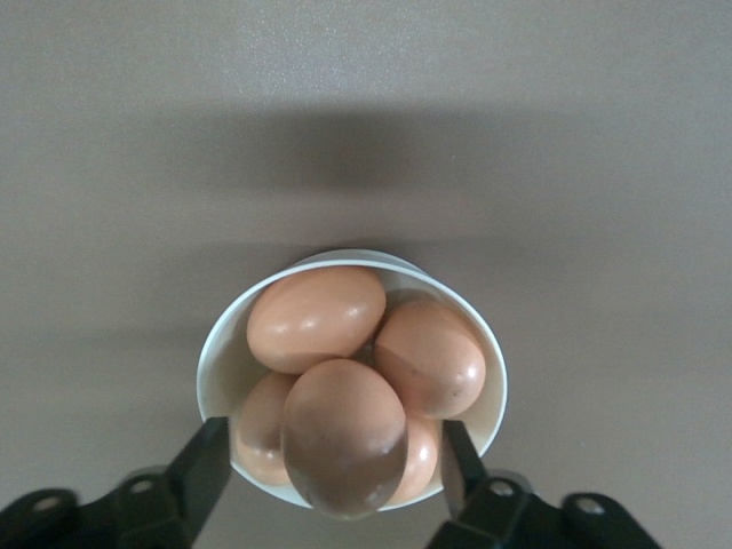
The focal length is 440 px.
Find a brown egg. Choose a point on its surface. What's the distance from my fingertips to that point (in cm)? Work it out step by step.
Where the fingertips would meet: pixel (339, 437), depth ~ 16.4 cm
Brown egg: pixel (316, 315), depth ~ 16.5 cm
Ahead = object depth - fingertip depth = 16.5 - 16.4 = 0.1 cm
Right of the fingertips ~ -0.9 cm
Down from the fingertips ~ -4.5 cm
Total distance = sqrt(ahead**2 + right**2 + down**2) = sqrt(0.1**2 + (-0.9)**2 + (-4.5)**2) = 4.6 cm
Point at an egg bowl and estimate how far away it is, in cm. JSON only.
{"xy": [230, 371], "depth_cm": 18.5}
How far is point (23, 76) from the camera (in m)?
0.17
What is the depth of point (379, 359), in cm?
17.4
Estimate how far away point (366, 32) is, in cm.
16.3
